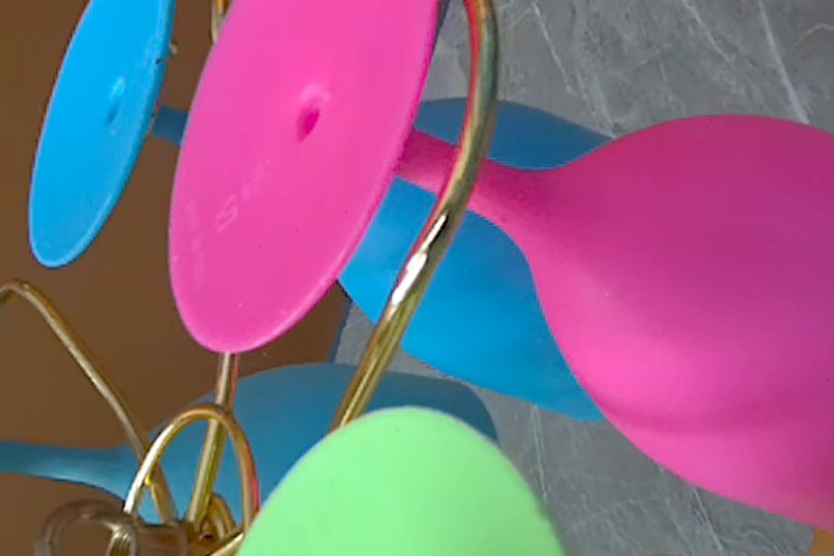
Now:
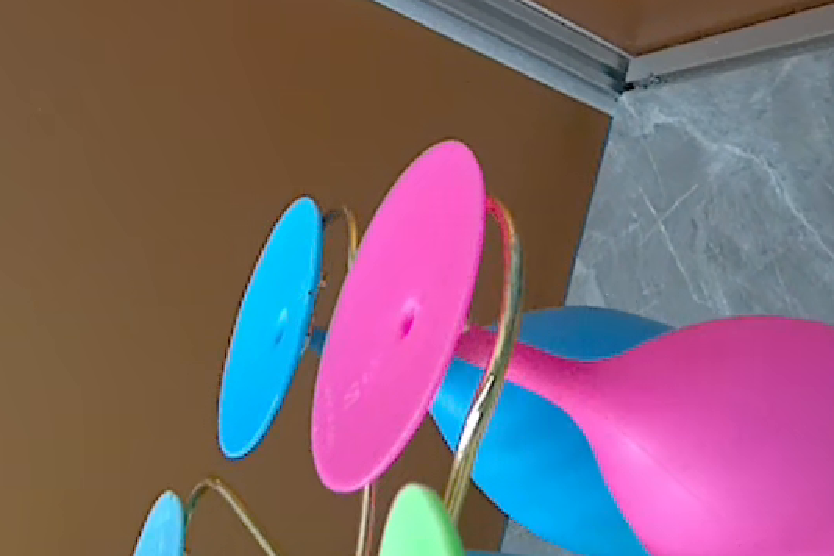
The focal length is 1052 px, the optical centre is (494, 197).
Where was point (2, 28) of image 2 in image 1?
out of view
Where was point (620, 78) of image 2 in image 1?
out of view
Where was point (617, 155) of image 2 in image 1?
out of view
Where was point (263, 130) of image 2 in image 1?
out of view
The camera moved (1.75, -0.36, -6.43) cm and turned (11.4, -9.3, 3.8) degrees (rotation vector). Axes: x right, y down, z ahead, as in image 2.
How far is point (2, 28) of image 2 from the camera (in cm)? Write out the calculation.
In image 1: out of view, so can't triangulate
Depth by eye ≈ 72.8 cm
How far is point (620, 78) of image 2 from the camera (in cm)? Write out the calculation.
In image 1: out of view, so can't triangulate
Depth by eye ≈ 92.8 cm
